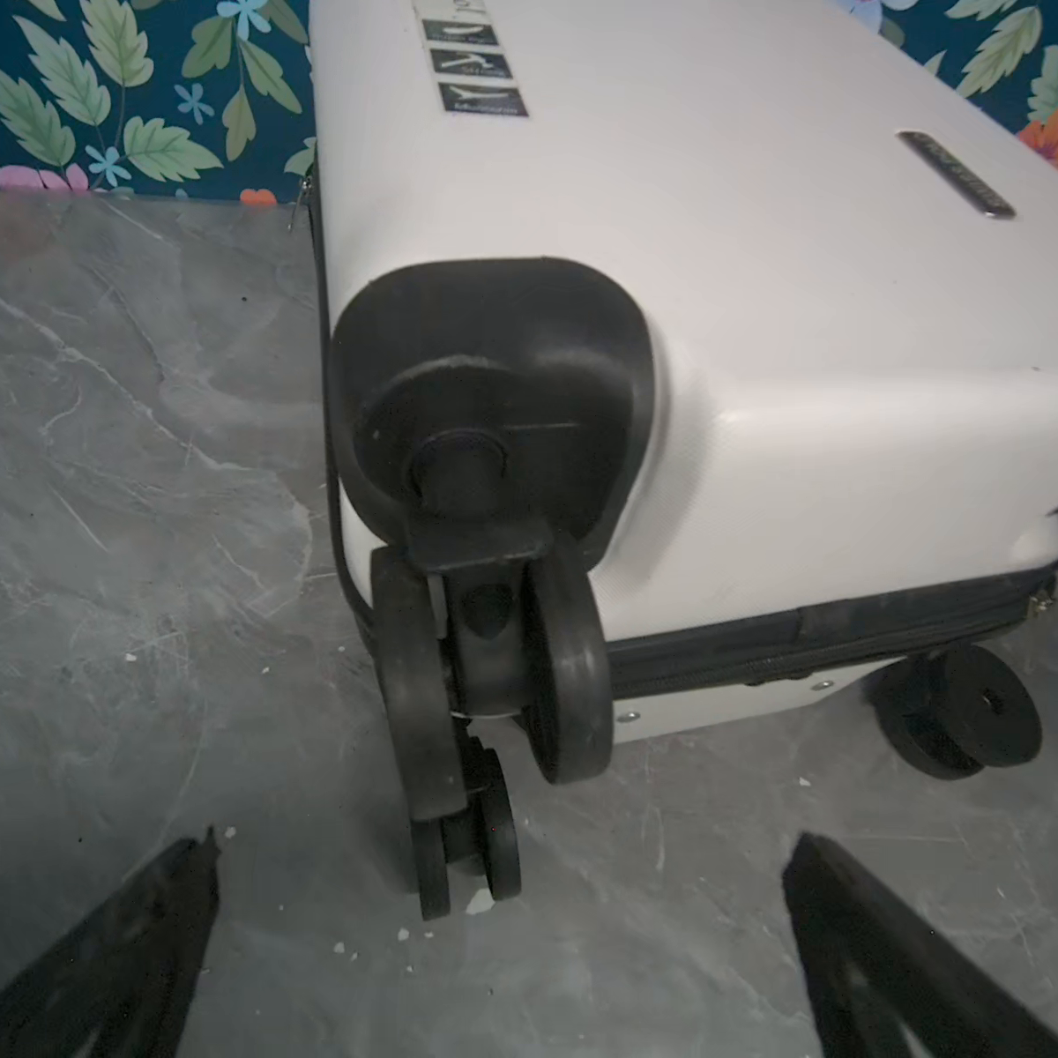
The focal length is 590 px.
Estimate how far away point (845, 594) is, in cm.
20.9
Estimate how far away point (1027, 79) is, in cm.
52.2
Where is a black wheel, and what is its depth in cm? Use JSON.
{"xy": [567, 718], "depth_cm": 11.5}
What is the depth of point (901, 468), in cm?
15.3
